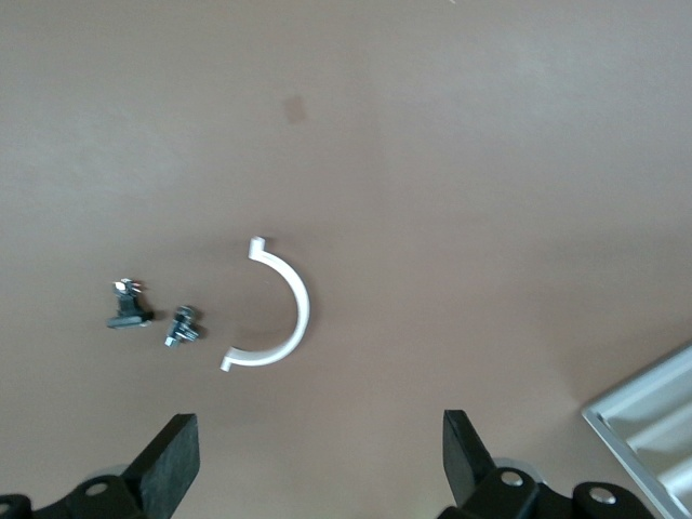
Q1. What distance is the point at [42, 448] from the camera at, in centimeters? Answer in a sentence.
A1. The estimated depth of the point at [42, 448] from the camera is 65.9 cm.

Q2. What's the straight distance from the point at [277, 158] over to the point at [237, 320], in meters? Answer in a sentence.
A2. A straight line from the point at [277, 158] to the point at [237, 320] would be 0.229 m long.

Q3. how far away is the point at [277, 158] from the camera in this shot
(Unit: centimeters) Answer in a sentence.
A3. The point at [277, 158] lies at roughly 52.3 cm from the camera.

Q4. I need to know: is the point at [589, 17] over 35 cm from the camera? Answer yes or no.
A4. yes

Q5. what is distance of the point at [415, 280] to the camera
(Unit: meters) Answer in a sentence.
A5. From where the picture was taken, the point at [415, 280] is about 0.552 m away.

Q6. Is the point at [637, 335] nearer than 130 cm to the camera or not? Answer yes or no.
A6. yes

